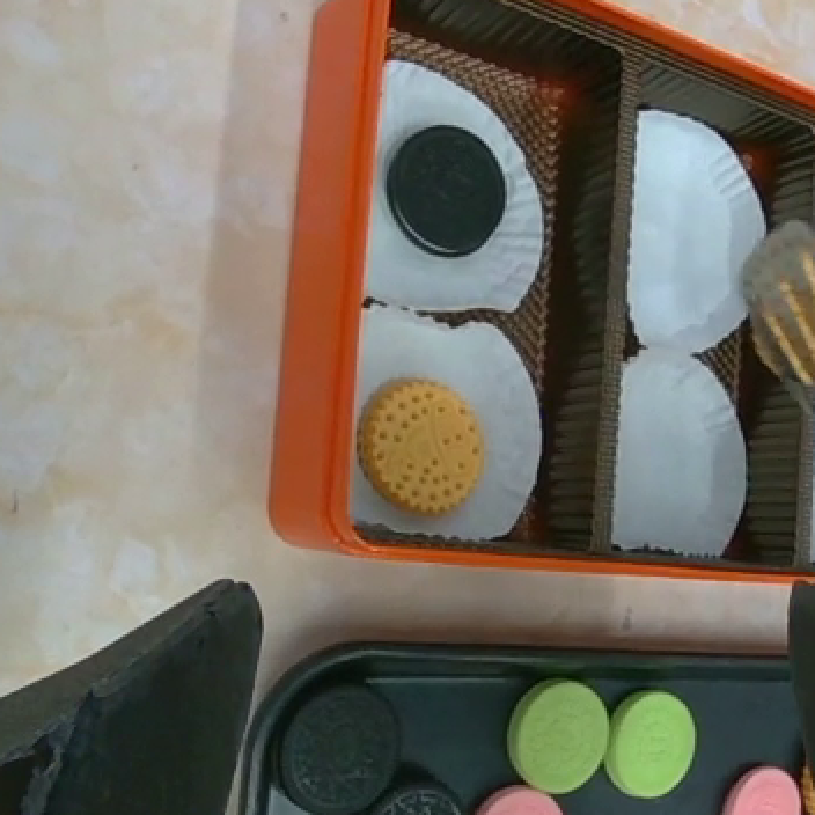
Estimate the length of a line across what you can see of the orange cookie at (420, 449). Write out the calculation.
Real size ≈ 4.7 cm
Edges: (420, 380), (420, 512)
Apparent size = 512 − 380 = 132 px
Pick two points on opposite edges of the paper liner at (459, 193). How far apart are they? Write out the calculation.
Real size ≈ 8.5 cm
Edges: (449, 312), (469, 91)
Apparent size = √((469 − 449)² + (312 − 91)²) = 222 px
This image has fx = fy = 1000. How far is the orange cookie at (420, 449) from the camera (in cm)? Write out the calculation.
Depth = focal length × real size / apparent size = 1000 × 4.7 / 132 = 35.6 cm
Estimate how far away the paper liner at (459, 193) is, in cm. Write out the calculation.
Depth = focal length × real size / apparent size = 1000 × 8.5 / 222 = 38.3 cm
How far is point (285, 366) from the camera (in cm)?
34.0
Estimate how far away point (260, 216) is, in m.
0.344
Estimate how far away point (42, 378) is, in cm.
30.7
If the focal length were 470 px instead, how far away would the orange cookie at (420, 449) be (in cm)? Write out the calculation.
Depth = focal length × real size / apparent size = 470 × 4.7 / 132 = 16.7 cm
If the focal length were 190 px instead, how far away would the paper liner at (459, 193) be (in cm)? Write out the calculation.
Depth = focal length × real size / apparent size = 190 × 8.5 / 222 = 7.3 cm
